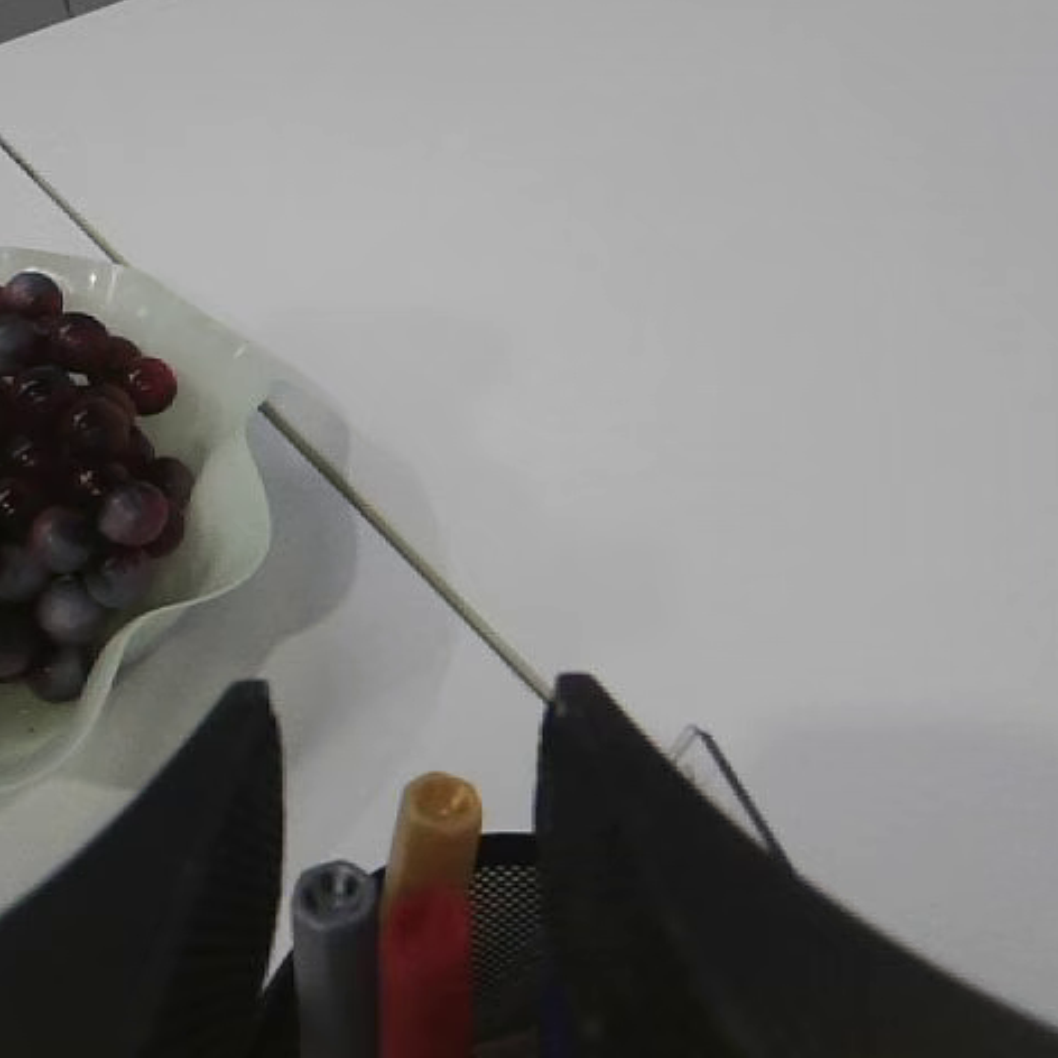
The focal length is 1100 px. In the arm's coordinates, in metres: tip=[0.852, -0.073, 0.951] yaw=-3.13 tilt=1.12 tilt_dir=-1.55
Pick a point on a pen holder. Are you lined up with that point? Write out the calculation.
Pen holder: pixel (507, 935)
Going straight down, the gripper lands at: (409, 884)
Gap right in the image ≈ 0.016 m
Gap up in the image ≈ 0.002 m
Image right, in the arm's axes = (cos(yaw), sin(yaw)) = (cos(-3.13), sin(-3.13)) = (-1.000, -0.012)
Image up, in the arm's axes = (-sin(yaw), cos(yaw)) = (0.012, -1.000)
Move = gap right × image right + gap up × image up = 0.016 × (-1.000, -0.012) + 0.002 × (0.012, -1.000) = (-0.016, -0.002) m
New position = tip + move = (0.852, -0.073) + (-0.016, -0.002) = (0.836, -0.075) m
Length of the move = √((-0.016)² + (-0.002)²) = 0.016 m
Lined up (within 0.02 m)? 0.016 < 0.02, so yes
